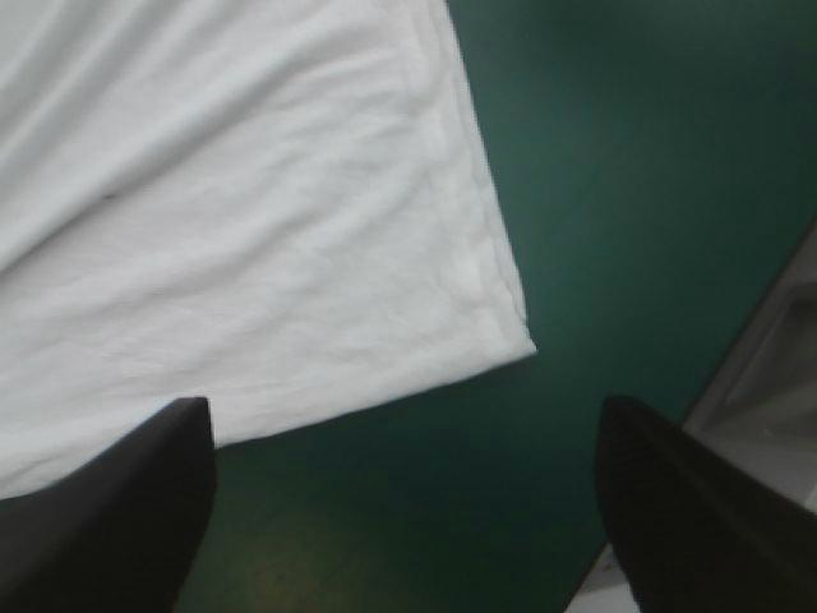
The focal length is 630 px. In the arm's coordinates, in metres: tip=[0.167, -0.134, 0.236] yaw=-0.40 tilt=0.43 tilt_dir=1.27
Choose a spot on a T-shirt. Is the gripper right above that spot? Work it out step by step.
T-shirt: at (250, 222)
Going straight down, the gripper lands at: (422, 368)
Gap right in the picture ≈ -0.075 m
Gap up in the picture ≈ 0.066 m
Picture right, in the arm's axes = (cos(yaw), sin(yaw)) = (cos(-0.40), sin(-0.40)) = (0.921, -0.389)
Picture up, in the arm's axes = (-sin(yaw), cos(yaw)) = (0.389, 0.921)
Move = gap right × picture right + gap up × picture up = -0.075 × (0.921, -0.389) + 0.066 × (0.389, 0.921) = (-0.043, 0.090) m
Target = tip + move = (0.167, -0.134) + (-0.043, 0.090) = (0.124, -0.044) m
Distance to move = √((-0.043)² + 0.090²) = 0.100 m
Lined up (within 0.02 m)? 0.100 ≥ 0.02, so no
